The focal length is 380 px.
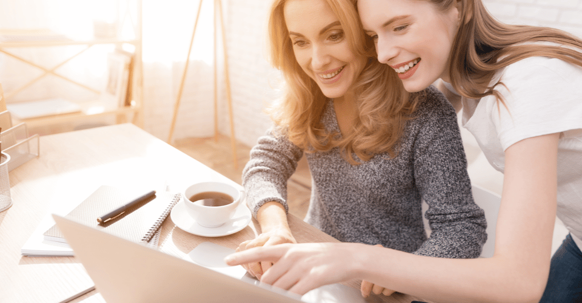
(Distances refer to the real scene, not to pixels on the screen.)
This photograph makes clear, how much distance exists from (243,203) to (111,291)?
420 millimetres

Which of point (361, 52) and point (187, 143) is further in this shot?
point (187, 143)

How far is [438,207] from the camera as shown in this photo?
0.79m

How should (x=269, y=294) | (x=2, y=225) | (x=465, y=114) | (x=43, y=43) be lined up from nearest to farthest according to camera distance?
(x=269, y=294), (x=2, y=225), (x=465, y=114), (x=43, y=43)

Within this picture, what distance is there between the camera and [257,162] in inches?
38.0

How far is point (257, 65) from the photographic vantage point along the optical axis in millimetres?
2816

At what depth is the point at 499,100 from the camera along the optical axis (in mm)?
625

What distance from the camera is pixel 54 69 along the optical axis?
2229 millimetres

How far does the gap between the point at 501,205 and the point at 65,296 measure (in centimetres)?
64

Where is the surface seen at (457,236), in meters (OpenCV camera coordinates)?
(0.32, 0.16, 0.73)

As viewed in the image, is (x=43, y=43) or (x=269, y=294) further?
(x=43, y=43)

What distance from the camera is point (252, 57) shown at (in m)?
2.85

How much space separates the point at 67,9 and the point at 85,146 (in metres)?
1.63

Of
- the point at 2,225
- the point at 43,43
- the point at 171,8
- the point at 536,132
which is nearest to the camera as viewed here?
the point at 536,132

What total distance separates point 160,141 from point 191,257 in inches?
22.2

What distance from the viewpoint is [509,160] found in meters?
0.58

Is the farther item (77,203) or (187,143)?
(187,143)

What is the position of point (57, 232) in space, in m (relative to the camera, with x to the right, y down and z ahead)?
(-0.39, 0.13, 0.63)

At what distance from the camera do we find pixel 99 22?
2.12m

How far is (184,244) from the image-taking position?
67cm

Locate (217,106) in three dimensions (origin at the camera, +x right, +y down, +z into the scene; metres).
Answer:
(-0.61, -0.38, 3.19)

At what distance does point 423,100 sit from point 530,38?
25 centimetres

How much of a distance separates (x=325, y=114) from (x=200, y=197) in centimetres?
44
